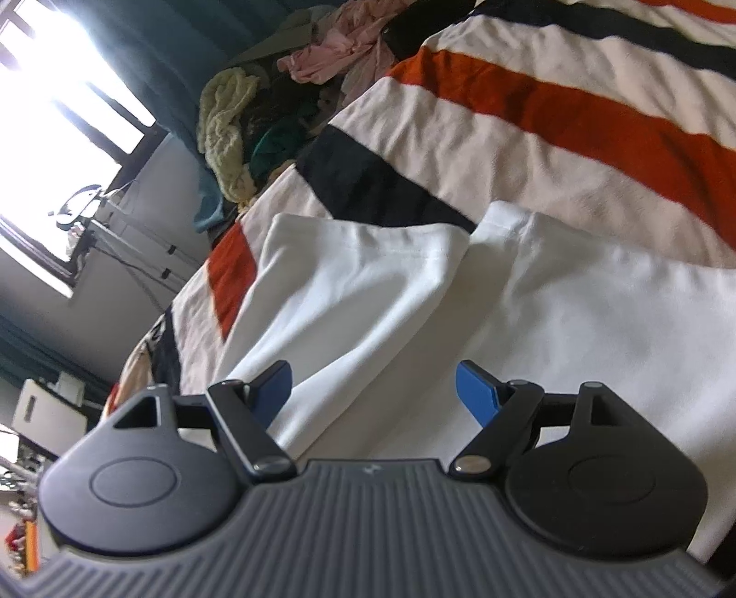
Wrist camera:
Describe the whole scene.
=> An open black gripper with blue pads faces a white cloth spread on a bed-like surface with a red, black and cream striped cover. Behind it is a pile of crumpled fabrics in pink, pale yellow, teal and dark colours. A bright window, blue curtains and a metal frame are on the left.
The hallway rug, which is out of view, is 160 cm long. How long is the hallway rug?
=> The hallway rug is 160 cm long.
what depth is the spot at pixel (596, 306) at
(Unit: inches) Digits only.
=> 6
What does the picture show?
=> An open robot gripper is in front of a white cloth lying on a striped cover, with a pile of fabrics and a bright window behind.
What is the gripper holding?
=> Nothing; it is open.
